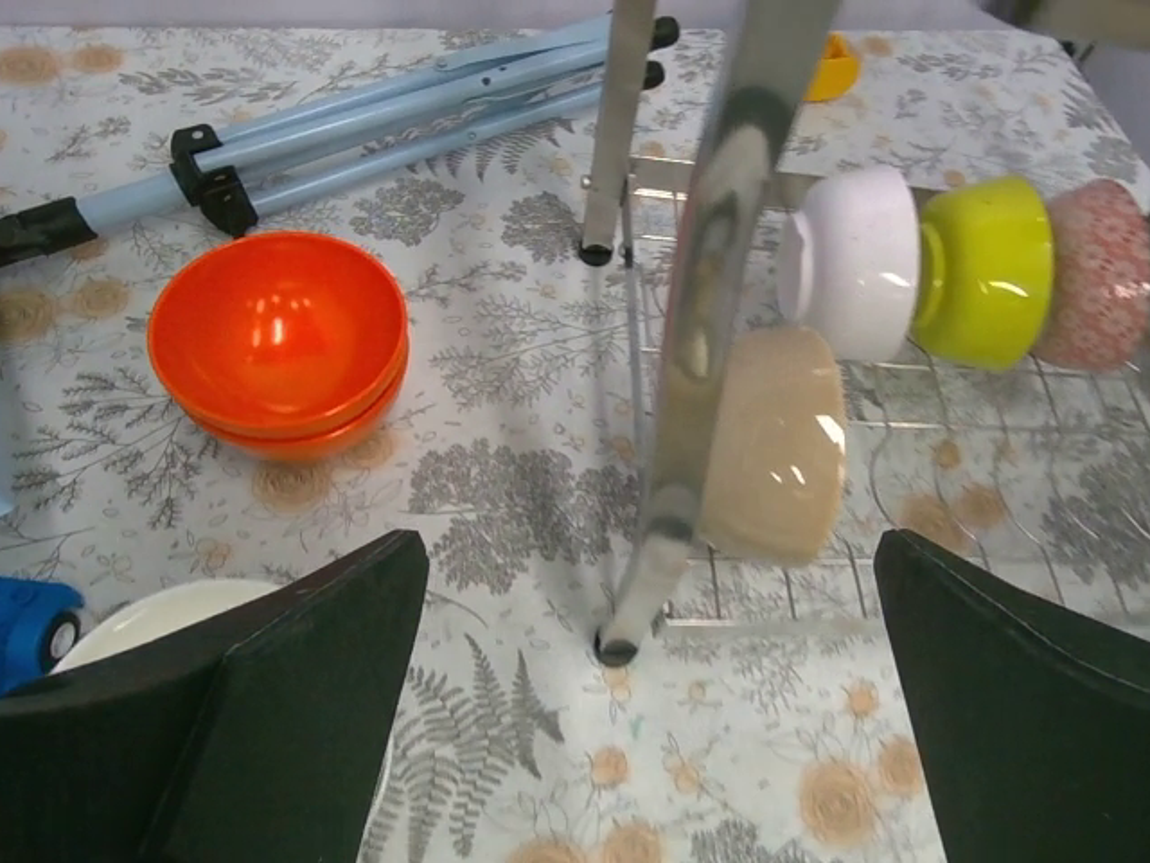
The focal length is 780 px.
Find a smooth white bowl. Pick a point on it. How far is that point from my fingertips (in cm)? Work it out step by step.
Where the fingertips would meet: at (655, 537), depth: about 14.9 cm
Smooth white bowl: at (850, 252), depth: about 39.1 cm
Ahead = object depth - fingertip depth = 39.1 - 14.9 = 24.2 cm
Right of the fingertips: about 9.6 cm
Down from the fingertips: about -11.4 cm
Straight-line distance = sqrt(ahead^2 + right^2 + down^2) = sqrt(24.2^2 + 9.6^2 + (-11.4)^2) = 28.4 cm
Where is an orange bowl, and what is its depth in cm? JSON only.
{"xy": [279, 315], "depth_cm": 38.2}
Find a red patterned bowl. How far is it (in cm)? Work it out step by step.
Pixel: (1098, 313)
Edge pixels: (1087, 369), (1108, 179)
Size in pixels = sqrt((1108 - 1087)^2 + (369 - 179)^2) = 191 px
Physical size: about 10.6 cm
Distance = focal length * physical size / size in pixels = 780 * 10.6 / 191 = 43.3 cm
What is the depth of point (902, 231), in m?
0.388
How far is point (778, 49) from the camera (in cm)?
16.1
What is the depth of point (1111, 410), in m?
0.542
